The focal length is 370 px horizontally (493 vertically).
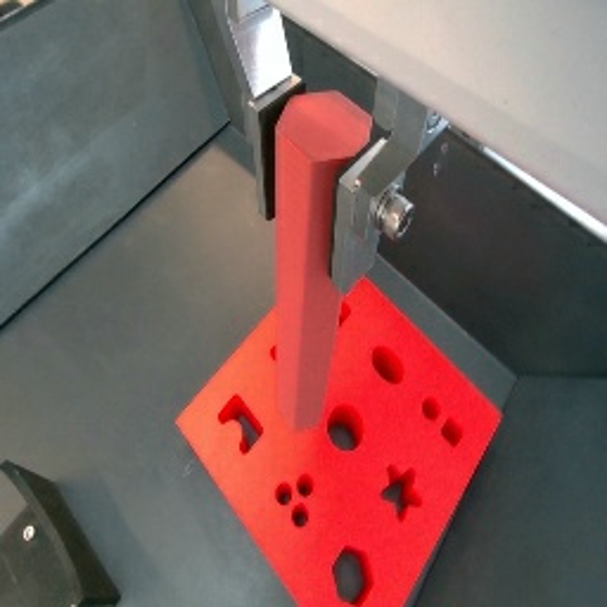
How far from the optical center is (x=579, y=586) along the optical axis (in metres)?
0.279

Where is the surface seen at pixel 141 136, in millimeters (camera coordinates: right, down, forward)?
(-219, -177, 519)

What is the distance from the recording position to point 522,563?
0.311 m

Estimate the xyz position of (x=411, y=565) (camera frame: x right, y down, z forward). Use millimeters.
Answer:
(98, 169, 315)

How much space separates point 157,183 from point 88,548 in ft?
1.170

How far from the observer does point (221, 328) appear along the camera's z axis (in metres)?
0.454

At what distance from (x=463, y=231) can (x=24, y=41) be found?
1.804ft

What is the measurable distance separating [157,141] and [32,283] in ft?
0.710

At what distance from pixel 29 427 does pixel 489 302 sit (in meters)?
0.528

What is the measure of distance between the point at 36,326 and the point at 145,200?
0.185 metres

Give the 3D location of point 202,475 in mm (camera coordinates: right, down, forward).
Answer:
(-99, 136, 388)

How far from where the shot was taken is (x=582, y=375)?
388 millimetres

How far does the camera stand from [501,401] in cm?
42.5

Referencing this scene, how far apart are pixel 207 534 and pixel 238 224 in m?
0.296

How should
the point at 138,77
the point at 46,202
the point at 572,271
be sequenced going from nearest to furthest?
the point at 572,271 < the point at 46,202 < the point at 138,77

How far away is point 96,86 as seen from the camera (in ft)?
1.600

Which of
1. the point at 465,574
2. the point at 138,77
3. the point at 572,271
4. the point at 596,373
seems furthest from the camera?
the point at 138,77

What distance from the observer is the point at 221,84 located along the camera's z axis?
57.1 centimetres

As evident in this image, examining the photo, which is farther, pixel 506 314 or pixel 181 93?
pixel 181 93

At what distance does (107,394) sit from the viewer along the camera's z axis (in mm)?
420

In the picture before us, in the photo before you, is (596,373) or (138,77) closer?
(596,373)

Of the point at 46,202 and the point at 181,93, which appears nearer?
the point at 46,202

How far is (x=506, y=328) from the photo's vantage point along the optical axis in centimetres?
42.4
